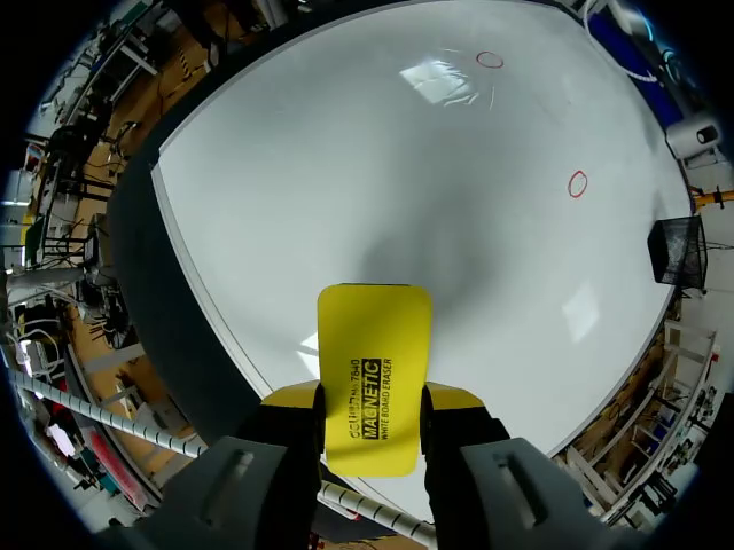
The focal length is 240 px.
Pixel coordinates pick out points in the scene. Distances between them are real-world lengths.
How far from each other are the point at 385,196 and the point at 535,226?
0.13m

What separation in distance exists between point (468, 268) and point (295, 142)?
171mm

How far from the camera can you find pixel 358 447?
93 mm

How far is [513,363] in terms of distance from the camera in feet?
0.57

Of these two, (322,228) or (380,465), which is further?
(322,228)

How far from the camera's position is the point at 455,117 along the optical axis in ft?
0.53

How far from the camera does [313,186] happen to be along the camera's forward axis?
0.17m

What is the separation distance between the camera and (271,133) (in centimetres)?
17.0

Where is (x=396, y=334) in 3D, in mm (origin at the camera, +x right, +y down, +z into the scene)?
(9, 21, 95)

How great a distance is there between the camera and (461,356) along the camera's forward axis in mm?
174

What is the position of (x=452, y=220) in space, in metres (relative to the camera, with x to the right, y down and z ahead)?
(0.059, -0.044, 0.168)

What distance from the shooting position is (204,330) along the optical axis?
7.25 inches

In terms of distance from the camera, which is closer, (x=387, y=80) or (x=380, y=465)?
(x=380, y=465)

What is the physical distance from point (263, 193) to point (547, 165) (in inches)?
9.91

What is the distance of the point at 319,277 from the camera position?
17.5 cm

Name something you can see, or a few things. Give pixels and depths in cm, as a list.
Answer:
- flat yellow eraser (369, 371): 9.4 cm
